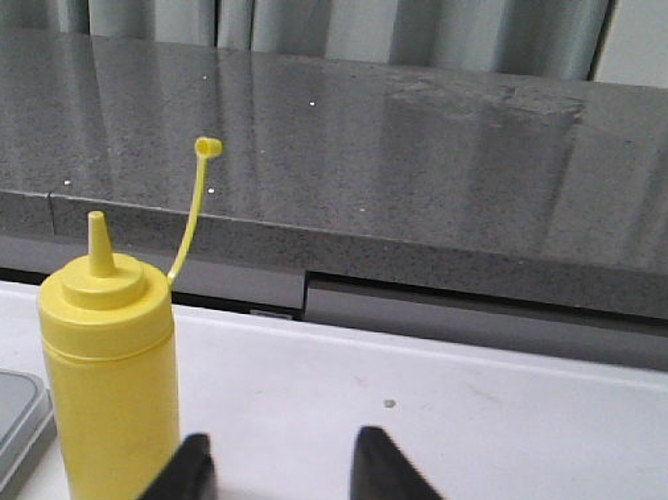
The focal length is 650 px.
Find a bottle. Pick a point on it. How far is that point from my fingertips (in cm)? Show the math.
Where the fingertips would meet: at (299, 479), depth ≈ 11.7 cm
Bottle: at (106, 306), depth ≈ 29.2 cm
Ahead = object depth - fingertip depth = 29.2 - 11.7 = 17.5 cm
Right of the fingertips ≈ -8.2 cm
Down from the fingertips ≈ -3.0 cm
Total distance = √(ahead² + right² + down²) = √(17.5² + (-8.2)² + (-3.0)²) = 19.6 cm
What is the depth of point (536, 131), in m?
0.774
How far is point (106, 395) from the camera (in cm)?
29.6
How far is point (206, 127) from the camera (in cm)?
72.5
